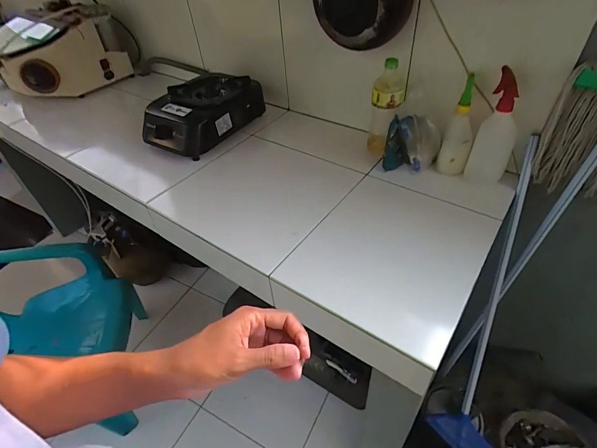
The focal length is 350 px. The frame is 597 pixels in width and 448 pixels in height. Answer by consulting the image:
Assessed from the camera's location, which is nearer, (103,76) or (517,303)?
(517,303)

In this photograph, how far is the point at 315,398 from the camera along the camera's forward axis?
4.234ft

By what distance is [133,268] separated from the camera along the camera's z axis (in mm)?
1684

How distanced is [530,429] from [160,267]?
5.212 ft

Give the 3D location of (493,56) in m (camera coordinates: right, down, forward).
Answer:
(0.407, -0.350, 0.724)

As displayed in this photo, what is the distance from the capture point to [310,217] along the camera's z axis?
3.903 ft

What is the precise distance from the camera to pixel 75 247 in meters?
1.230

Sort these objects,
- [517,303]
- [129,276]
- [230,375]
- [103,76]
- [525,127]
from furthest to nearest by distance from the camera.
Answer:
[129,276] → [103,76] → [517,303] → [525,127] → [230,375]

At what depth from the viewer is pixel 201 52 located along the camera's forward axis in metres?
1.193

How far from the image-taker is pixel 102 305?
1354mm

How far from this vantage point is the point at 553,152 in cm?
75.6

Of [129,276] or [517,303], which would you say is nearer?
[517,303]

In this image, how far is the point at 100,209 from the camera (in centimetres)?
189.7

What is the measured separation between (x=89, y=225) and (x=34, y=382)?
179.9 cm

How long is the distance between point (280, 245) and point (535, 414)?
3.225ft

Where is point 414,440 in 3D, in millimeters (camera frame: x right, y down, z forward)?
(356, 668, 1072)

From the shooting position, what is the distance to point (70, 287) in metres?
1.325

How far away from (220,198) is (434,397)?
3.226ft

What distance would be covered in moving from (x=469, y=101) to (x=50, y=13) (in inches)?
63.82

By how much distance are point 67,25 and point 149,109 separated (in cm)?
67.9

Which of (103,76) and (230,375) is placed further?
(103,76)

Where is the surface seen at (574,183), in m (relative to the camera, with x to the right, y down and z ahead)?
(0.597, -0.088, 0.750)

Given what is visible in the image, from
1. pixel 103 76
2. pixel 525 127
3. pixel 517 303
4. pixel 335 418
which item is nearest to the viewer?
pixel 525 127
